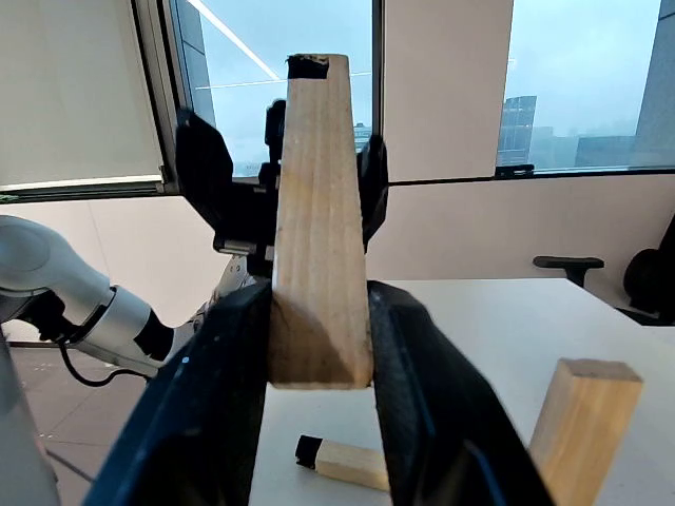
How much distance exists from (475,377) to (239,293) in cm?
5.9

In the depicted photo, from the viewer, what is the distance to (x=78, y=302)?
275 mm

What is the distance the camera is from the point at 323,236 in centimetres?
10.3

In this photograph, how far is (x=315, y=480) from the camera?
0.356 m

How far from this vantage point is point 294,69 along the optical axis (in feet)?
0.553

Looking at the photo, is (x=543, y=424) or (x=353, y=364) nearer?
(x=353, y=364)

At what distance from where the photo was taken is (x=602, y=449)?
0.560 ft

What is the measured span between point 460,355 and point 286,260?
0.184 feet

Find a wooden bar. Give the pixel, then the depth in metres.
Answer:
(316,231), 0.104 metres

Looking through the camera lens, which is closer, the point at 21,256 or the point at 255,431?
the point at 255,431

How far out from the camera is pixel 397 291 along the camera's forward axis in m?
0.091

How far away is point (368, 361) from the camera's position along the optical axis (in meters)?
0.088

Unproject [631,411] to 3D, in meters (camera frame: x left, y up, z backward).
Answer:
(-0.157, -0.073, -0.164)

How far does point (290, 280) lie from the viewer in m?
0.094

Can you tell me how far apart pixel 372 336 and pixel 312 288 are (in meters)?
0.022

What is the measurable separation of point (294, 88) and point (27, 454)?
31.8 cm

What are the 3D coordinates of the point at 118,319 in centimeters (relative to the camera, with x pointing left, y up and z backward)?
(19.3, -4.5, -29.5)

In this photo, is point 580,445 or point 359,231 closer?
point 359,231
